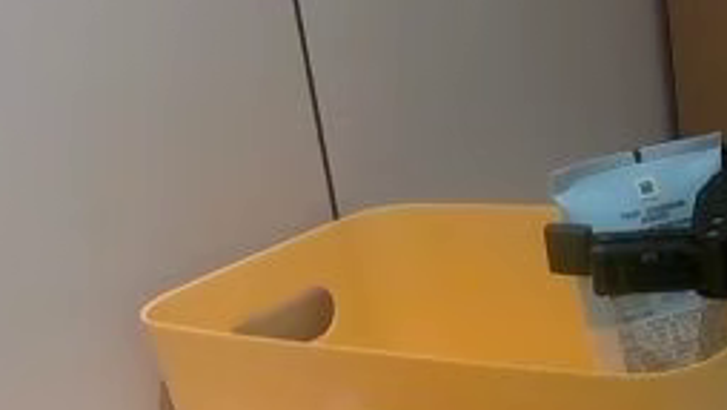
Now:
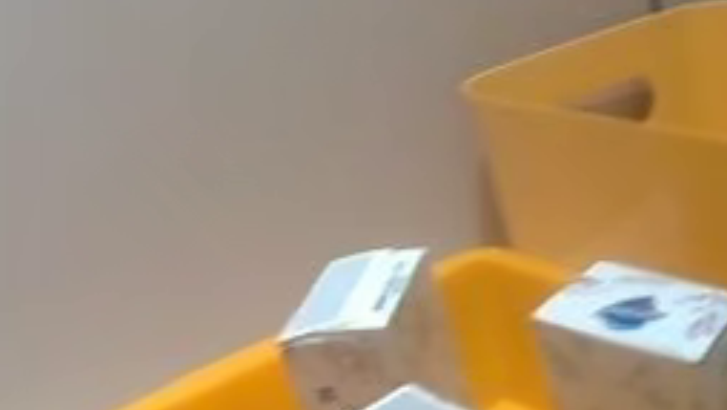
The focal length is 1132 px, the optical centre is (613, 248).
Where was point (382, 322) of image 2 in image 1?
out of view
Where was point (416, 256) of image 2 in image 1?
out of view
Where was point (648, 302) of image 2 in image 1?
out of view
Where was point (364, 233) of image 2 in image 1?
out of view
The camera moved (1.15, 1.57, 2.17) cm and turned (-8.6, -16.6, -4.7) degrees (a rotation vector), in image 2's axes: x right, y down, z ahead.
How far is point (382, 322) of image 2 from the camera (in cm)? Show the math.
Match in image 1: out of view, so can't triangulate
Estimated depth ≈ 33.7 cm
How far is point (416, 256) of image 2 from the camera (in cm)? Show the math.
Match in image 1: out of view, so can't triangulate
Estimated depth ≈ 38.1 cm
